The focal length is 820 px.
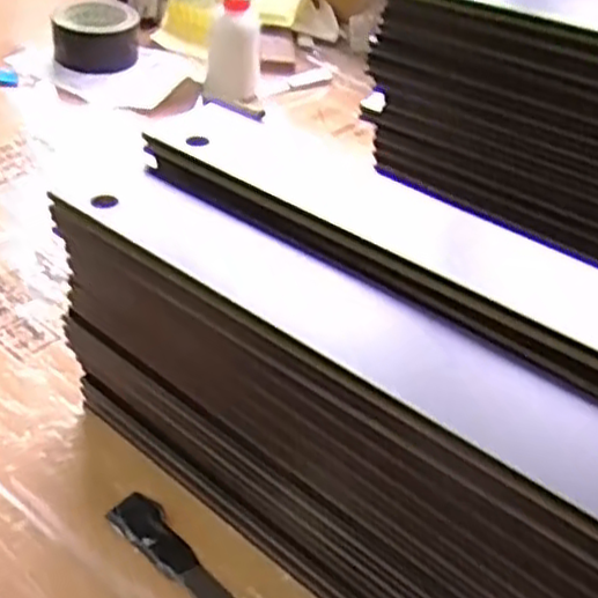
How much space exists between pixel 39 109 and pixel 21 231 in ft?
0.77

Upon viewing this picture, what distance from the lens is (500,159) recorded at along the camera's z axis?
0.64 m

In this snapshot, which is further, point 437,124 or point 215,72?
point 215,72

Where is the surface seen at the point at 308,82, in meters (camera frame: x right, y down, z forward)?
(0.010, -0.240, 0.917)

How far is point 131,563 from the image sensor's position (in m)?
0.44

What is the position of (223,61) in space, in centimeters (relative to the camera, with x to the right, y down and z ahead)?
(-7.7, -24.2, 84.0)

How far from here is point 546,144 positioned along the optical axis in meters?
0.63

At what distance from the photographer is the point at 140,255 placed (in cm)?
38.4

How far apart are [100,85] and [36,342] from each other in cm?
40.8

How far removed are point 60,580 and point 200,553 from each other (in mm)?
77

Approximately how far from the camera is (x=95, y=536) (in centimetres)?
45.8

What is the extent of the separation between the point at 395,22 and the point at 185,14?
0.44 metres

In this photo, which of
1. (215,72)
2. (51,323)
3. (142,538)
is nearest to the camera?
(142,538)

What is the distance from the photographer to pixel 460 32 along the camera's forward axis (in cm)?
58.5

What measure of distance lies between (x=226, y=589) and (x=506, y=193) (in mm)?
384

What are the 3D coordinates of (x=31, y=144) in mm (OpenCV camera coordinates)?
(-249, -144, 756)

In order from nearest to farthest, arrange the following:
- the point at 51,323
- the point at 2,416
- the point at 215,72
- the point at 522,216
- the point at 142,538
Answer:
the point at 142,538 → the point at 2,416 → the point at 51,323 → the point at 522,216 → the point at 215,72

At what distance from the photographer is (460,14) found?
1.883 ft

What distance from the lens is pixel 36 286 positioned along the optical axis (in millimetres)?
621

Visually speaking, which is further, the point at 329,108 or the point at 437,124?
the point at 329,108

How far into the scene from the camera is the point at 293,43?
972 mm

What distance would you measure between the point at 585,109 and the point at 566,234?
0.10 m
